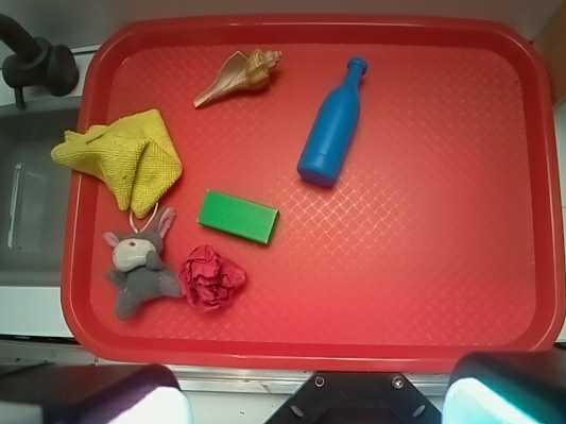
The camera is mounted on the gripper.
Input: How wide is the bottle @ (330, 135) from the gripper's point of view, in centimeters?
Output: approx. 3.3 cm
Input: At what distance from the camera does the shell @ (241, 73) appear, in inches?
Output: approx. 11.7 in
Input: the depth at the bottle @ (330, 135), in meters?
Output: approx. 0.276 m
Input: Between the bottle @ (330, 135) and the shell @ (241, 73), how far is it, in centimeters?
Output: approx. 10.0 cm
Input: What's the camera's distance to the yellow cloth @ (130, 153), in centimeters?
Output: approx. 27.9 cm
